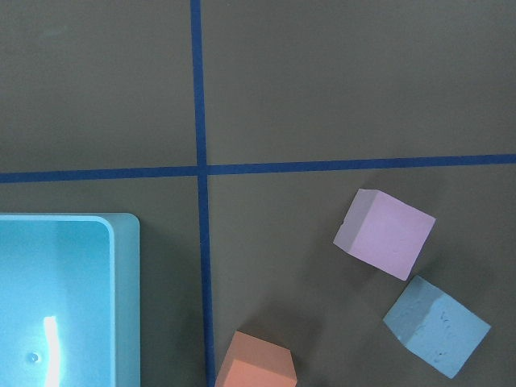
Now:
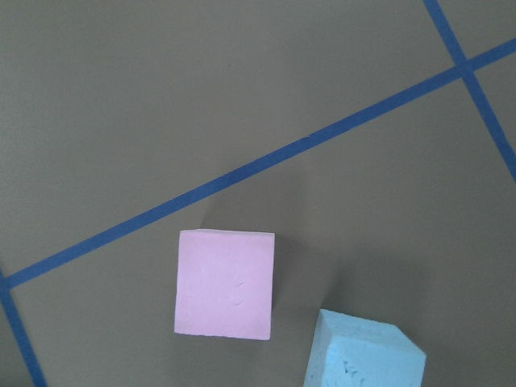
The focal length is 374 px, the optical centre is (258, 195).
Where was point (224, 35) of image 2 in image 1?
[434, 59]
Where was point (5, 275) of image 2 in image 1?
[208, 163]
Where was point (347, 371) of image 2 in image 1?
[441, 318]
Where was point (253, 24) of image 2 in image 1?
[457, 60]
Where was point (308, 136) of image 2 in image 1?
[458, 156]
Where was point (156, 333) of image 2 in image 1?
[299, 247]
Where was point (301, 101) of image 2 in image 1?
[465, 129]
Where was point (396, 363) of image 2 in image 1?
[472, 324]
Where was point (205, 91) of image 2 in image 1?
[404, 93]
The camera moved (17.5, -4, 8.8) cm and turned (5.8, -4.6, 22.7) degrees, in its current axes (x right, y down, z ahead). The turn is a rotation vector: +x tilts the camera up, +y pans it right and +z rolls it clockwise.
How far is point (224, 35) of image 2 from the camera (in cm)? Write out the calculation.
Match in image 1: (434, 59)
Lens distortion: small
With the camera's turn undone = (434, 59) rotated by (-5.8, 4.6, -22.7) degrees = (404, 34)
Shift in x = 404 - 224 = 180 px
Pixels from centre = 404 - 258 = 146 px
Depth = (focal length · move right - pixels from centre · move ahead) / shift = (374 · 17.5 - 146 · 8.8) / 180 = (6545 - 1284.8) / 180 = 5260.2 / 180 = 29.2 cm
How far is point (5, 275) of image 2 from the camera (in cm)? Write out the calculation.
Match in image 1: (208, 163)
Lens distortion: small
With the camera's turn undone = (208, 163) rotated by (-5.8, 4.6, -22.7) degrees = (237, 216)
Shift in x = 237 - 5 = 232 px
Pixels from centre = 237 - 258 = -21 px
Depth = (focal length · move right - pixels from centre · move ahead) / shift = (374 · 17.5 - (-21) · 8.8) / 232 = (6545 - (-184.8)) / 232 = 6729.8 / 232 = 29.0 cm
